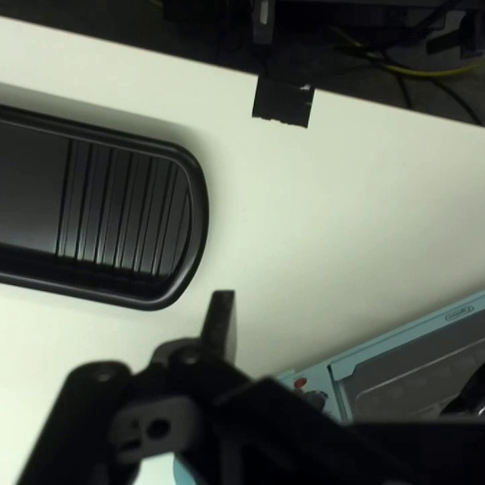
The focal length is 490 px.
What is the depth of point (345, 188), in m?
0.441
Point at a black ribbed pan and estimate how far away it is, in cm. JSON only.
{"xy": [54, 204], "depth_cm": 44.6}
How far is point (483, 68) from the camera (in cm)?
114.5
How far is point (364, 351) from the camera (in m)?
0.448
